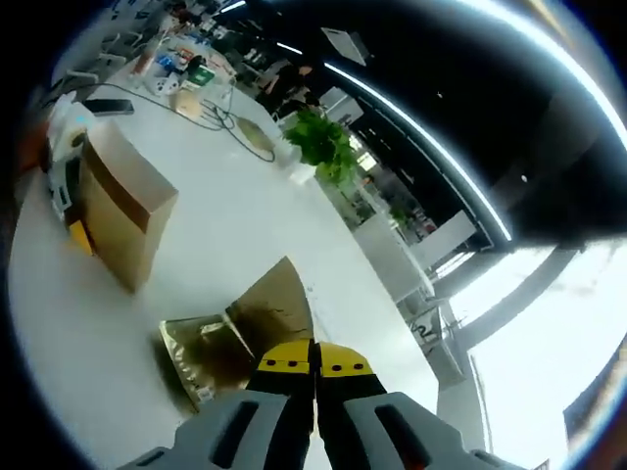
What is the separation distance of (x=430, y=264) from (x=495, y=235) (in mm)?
1750

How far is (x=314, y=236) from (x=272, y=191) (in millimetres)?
208

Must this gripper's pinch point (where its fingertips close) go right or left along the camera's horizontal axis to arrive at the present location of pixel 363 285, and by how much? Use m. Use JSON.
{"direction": "right", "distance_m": 0.150}

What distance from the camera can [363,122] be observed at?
498.5cm

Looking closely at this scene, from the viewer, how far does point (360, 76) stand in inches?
138.38

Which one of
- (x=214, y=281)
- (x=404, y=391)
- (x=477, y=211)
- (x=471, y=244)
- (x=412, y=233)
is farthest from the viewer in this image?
(x=412, y=233)

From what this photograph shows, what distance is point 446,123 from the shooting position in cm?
266.0

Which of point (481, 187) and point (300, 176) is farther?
point (481, 187)

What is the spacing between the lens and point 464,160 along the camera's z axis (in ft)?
9.650

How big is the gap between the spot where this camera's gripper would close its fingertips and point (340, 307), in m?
0.433

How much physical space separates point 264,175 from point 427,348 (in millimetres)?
1586

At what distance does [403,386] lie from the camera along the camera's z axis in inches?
20.35

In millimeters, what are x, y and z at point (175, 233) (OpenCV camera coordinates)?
(-234, -12, 275)

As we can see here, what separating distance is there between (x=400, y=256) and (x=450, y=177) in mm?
4011

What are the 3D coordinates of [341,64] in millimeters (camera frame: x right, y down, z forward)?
(451, -4133, 3545)

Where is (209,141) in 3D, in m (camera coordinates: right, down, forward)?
(-0.342, -0.302, 0.513)

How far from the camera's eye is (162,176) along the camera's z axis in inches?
4.90

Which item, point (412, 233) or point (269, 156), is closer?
point (269, 156)

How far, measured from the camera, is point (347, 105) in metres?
4.700

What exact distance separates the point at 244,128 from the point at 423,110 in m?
3.548

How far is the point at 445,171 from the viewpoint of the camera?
391.5 cm

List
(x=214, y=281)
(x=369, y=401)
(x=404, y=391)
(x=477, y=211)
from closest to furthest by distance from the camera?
(x=369, y=401) < (x=214, y=281) < (x=404, y=391) < (x=477, y=211)

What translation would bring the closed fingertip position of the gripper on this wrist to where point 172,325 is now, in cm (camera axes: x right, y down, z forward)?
(-16.8, 3.3, 3.6)

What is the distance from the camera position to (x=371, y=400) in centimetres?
5.4

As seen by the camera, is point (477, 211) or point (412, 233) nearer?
point (477, 211)

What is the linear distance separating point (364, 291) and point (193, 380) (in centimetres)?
67.5

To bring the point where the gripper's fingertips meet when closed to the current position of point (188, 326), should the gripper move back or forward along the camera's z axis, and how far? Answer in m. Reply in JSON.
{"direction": "forward", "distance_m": 0.052}
